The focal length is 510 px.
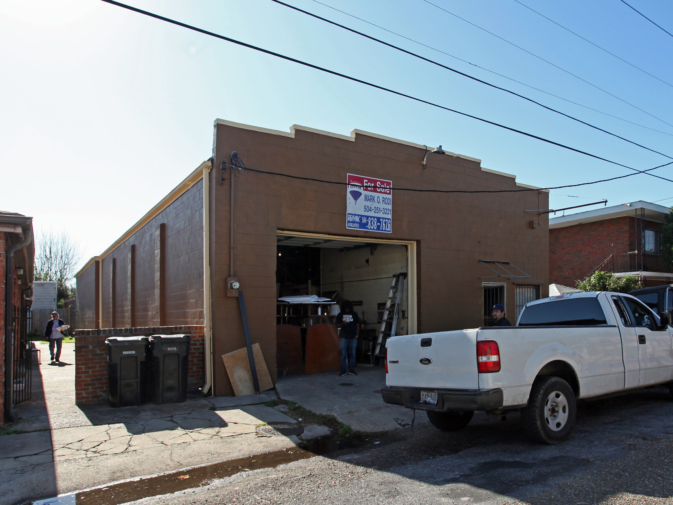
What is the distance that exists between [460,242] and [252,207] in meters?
6.10

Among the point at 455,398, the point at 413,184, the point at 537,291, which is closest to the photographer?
the point at 455,398

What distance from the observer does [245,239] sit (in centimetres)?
1013

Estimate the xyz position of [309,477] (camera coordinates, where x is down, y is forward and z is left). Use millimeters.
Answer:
(2337, 5315, 285)

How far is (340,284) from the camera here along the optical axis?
53.7ft

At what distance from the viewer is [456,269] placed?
13.5 metres

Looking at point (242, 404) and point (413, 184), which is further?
point (413, 184)

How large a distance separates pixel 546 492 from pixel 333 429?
12.0ft

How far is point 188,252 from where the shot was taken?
11.6 m

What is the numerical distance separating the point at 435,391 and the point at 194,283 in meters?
6.71

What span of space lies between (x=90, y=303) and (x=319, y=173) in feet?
73.9

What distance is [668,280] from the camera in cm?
2352

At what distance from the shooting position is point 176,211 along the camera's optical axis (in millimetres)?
12728

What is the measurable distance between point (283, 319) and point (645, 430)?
10.0 m

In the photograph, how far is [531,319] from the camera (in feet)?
26.6

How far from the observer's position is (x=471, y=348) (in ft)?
18.1

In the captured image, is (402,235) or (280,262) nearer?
(402,235)

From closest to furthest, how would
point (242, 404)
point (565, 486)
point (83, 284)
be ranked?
point (565, 486), point (242, 404), point (83, 284)

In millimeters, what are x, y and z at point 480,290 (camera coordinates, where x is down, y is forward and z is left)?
(1023, 13925, -3891)

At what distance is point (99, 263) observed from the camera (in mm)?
26785

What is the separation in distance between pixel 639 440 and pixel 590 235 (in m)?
20.5

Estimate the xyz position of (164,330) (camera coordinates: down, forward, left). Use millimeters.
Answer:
(1485, 9697, 3285)

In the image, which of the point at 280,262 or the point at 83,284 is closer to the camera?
the point at 280,262
